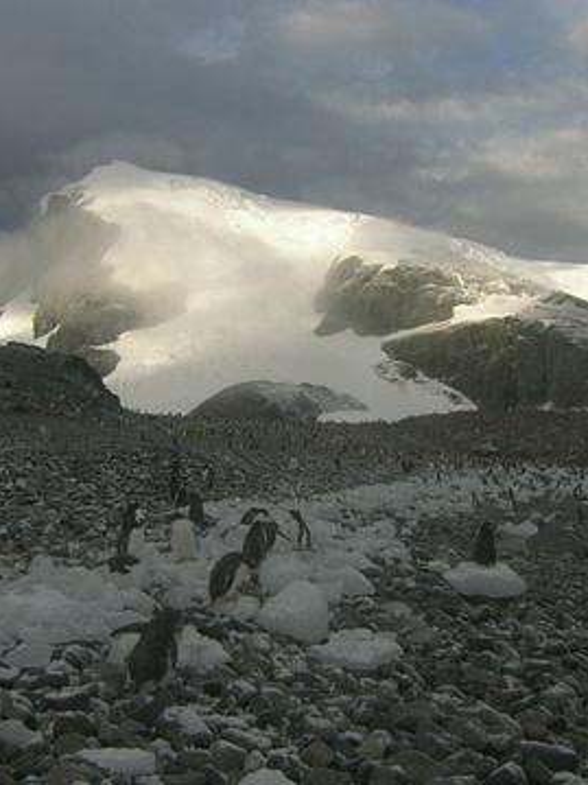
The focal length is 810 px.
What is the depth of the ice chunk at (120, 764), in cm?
325.4
